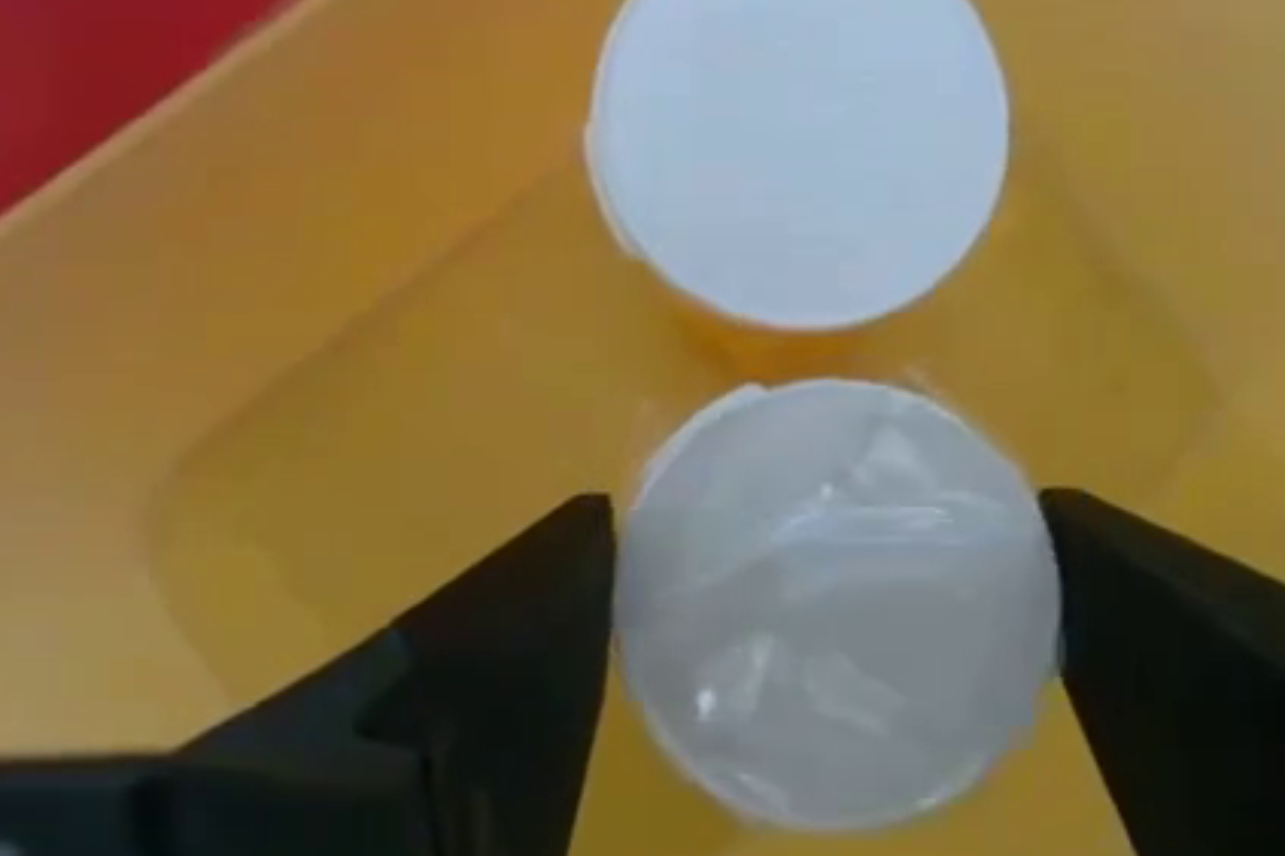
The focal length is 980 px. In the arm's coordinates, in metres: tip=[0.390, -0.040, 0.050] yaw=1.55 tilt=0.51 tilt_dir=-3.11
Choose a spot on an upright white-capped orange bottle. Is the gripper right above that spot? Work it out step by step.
Upright white-capped orange bottle: pixel (833, 590)
Going straight down, the gripper lands at: (833, 543)
Gap right in the picture: about -0.001 m
Gap up in the picture: about -0.004 m
Picture right, in the arm's axes = (cos(yaw), sin(yaw)) = (cos(1.55), sin(1.55)) = (0.021, 1.000)
Picture up, in the arm's axes = (-sin(yaw), cos(yaw)) = (-1.000, 0.021)
Move = gap right * picture right + gap up * picture up = -0.001 * (0.021, 1.000) + (-0.004) * (-1.000, 0.021) = (0.004, -0.001) m
New position = tip + move = (0.390, -0.040) + (0.004, -0.001) = (0.394, -0.041) m
Length of the move = sqrt(0.004^2 + (-0.001)^2) = 0.004 m
Lined up (within 0.02 m)? 0.004 < 0.02, so yes
